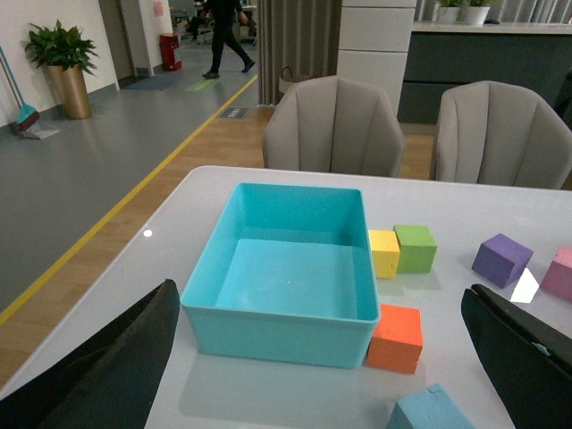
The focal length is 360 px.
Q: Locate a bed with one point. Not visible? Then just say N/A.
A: N/A
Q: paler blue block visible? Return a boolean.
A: true
